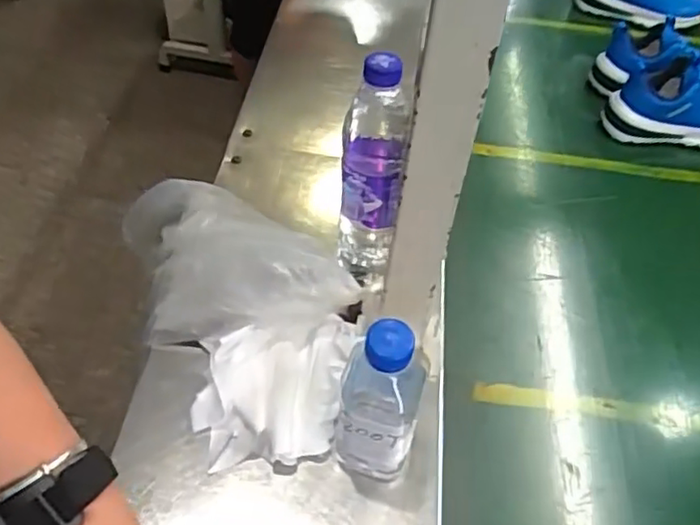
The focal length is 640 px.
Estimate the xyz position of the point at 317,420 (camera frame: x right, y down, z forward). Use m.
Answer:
(-0.026, 0.129, 0.532)

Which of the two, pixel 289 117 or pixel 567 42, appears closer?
pixel 289 117

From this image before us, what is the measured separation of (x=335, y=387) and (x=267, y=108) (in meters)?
0.401

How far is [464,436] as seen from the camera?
0.574 metres

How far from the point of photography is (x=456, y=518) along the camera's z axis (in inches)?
20.71

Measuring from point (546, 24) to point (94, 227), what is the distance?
1.132 metres

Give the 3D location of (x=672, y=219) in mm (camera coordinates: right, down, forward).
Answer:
(382, -52, 765)

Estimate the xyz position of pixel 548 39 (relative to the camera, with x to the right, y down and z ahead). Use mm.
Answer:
(306, -345, 976)

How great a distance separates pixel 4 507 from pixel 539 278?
0.527m

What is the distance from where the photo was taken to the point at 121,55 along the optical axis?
5.907 ft

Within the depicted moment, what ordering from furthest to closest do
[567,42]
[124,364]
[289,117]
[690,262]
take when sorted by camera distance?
1. [124,364]
2. [567,42]
3. [289,117]
4. [690,262]

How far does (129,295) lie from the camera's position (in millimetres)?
1423

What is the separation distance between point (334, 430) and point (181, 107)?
1.662 meters

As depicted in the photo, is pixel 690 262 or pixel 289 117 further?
pixel 289 117

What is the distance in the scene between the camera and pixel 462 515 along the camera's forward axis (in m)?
0.527

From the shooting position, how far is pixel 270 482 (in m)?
0.517

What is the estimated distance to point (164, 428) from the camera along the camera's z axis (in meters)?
0.544

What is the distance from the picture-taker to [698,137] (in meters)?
0.809

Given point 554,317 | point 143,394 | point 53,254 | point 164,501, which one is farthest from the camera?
point 53,254

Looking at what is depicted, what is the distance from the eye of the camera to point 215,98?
1919mm

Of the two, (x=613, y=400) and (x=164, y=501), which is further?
(x=613, y=400)

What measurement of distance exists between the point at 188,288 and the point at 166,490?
17.6 cm

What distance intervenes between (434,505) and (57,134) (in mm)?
1670
